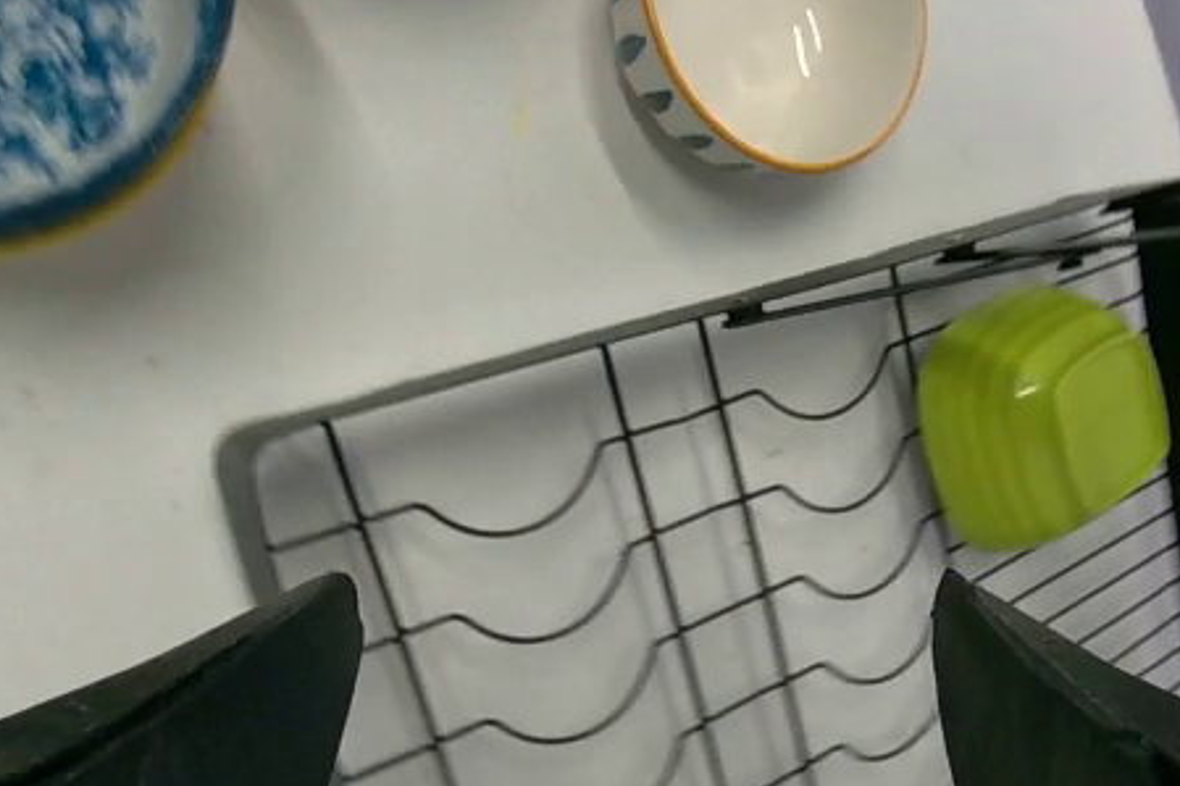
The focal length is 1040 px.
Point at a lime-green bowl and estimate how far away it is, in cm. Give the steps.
Position in the image: (1044, 427)
Edges: (1002, 295), (1079, 525)
Size in pixels = sqrt((1079 - 1002)**2 + (525 - 295)**2) = 243 px
True size ~ 9.4 cm
Depth = focal length * true size / size in pixels = 1040 * 9.4 / 243 = 40.2 cm
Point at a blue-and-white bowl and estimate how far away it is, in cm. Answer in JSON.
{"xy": [30, 3], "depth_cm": 24.1}
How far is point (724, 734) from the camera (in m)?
0.38
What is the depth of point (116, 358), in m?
0.28
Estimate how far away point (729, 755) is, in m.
0.38
